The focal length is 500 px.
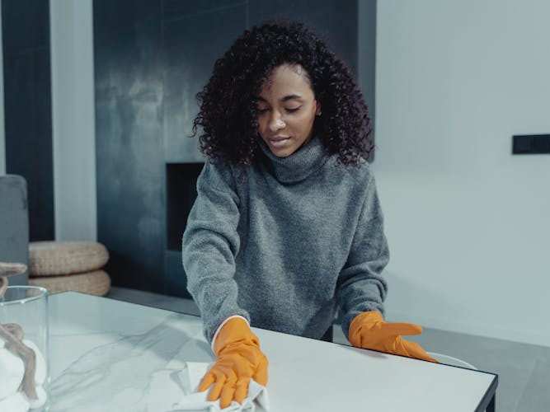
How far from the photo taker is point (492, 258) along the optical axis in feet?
6.82

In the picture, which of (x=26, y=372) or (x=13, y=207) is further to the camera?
(x=13, y=207)

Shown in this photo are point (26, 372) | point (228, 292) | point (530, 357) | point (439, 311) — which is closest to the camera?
point (26, 372)

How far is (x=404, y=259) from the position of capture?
7.45 ft

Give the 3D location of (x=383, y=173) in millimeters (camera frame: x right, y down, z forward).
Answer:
(502, -150, 2292)

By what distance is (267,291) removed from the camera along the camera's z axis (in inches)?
38.6

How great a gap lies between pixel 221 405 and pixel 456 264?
6.01ft

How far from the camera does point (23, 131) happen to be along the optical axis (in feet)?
11.6

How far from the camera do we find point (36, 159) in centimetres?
349

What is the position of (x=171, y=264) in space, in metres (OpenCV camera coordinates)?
(-0.59, 0.34, 2.83)

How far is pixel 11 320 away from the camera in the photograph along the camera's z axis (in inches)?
17.8

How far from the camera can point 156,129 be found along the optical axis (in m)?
2.82

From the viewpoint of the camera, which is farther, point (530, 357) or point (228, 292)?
point (530, 357)

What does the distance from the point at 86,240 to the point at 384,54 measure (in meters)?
2.23

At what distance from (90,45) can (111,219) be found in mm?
1136

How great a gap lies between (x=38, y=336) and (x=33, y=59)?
3.49 meters

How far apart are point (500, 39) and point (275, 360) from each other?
1.86 m

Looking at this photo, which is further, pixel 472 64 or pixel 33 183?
pixel 33 183

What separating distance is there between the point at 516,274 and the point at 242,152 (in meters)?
1.55

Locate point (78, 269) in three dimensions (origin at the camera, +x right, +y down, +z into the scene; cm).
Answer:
(-103, 33, 258)

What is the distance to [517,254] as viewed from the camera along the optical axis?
2.03m

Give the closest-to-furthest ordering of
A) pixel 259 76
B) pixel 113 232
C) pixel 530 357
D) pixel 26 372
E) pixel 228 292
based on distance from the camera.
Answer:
1. pixel 26 372
2. pixel 228 292
3. pixel 259 76
4. pixel 530 357
5. pixel 113 232

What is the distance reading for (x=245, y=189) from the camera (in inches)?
38.6
